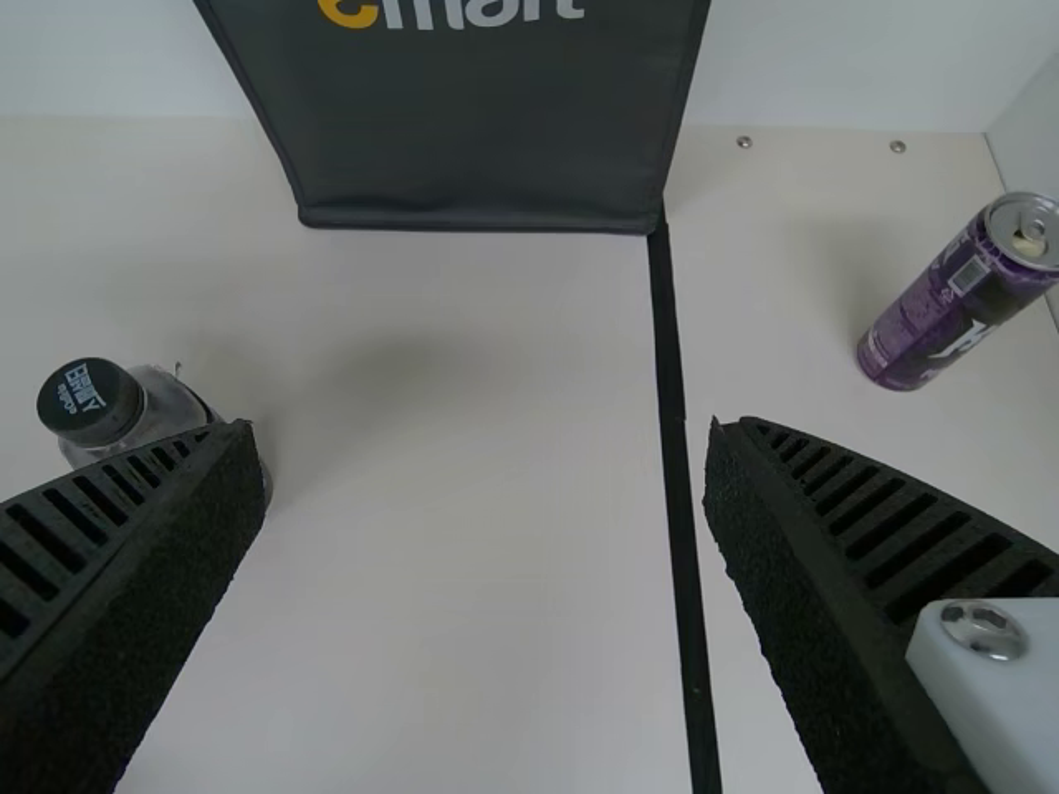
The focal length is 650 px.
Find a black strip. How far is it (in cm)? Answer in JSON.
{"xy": [704, 756], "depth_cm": 37.9}
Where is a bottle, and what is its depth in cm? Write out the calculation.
Pixel: (105, 409)
Opposite edges: (45, 424), (177, 380)
Size in the image = √((177 - 45)² + (424 - 380)²) = 139 px
Physical size ≈ 6.4 cm
Distance from the camera = focal length · physical size / size in the image = 650 · 6.4 / 139 = 29.9 cm
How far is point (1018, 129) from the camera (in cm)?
56.4
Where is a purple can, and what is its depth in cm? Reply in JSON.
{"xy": [1001, 263], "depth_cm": 35.3}
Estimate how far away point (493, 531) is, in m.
0.434
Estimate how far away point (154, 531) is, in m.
0.082
